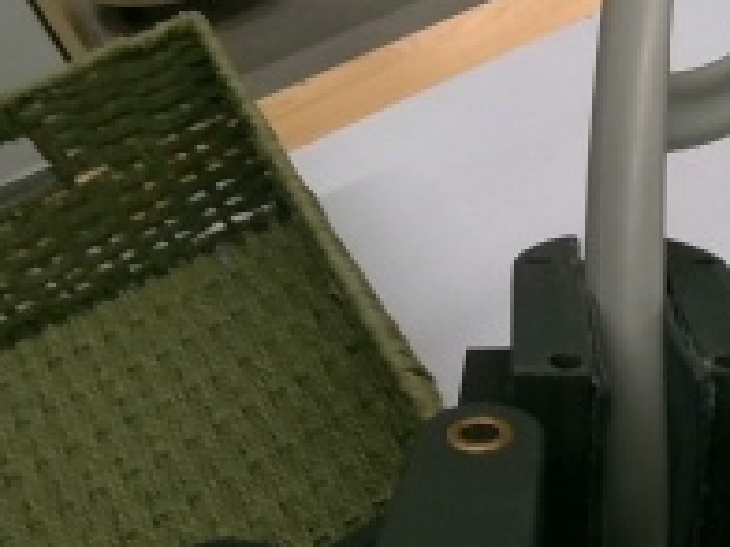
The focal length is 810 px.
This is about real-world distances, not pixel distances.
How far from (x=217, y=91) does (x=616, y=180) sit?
1.061 feet

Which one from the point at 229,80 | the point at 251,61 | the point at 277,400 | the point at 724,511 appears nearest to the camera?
the point at 724,511

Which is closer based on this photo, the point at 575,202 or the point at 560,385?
the point at 560,385

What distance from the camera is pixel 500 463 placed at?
0.07 metres

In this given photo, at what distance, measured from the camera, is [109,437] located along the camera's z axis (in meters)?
0.37

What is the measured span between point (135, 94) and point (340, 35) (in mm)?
1398

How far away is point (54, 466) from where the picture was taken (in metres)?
0.37

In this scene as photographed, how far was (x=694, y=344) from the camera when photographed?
0.261 ft

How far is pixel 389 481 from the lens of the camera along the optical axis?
317 millimetres

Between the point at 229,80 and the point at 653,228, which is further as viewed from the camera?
the point at 229,80

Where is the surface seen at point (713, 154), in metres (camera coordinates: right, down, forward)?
(0.181, -0.062, 0.395)

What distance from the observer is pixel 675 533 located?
80 mm

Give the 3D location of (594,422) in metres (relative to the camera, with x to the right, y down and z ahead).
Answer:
(0.022, 0.015, 0.077)

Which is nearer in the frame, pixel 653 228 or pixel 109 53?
pixel 653 228

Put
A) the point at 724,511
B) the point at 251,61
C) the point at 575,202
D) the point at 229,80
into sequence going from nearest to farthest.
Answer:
the point at 724,511
the point at 229,80
the point at 575,202
the point at 251,61

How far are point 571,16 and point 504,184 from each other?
0.634 feet

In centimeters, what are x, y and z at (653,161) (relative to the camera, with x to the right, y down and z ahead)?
(3.2, -1.3, 8.7)

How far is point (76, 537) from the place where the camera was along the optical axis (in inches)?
13.47

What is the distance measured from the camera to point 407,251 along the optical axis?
0.41m

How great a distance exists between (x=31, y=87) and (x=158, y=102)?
0.05 meters

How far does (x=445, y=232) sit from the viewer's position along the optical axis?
0.41 meters

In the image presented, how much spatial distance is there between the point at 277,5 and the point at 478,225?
1.58 metres

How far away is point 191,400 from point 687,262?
302mm
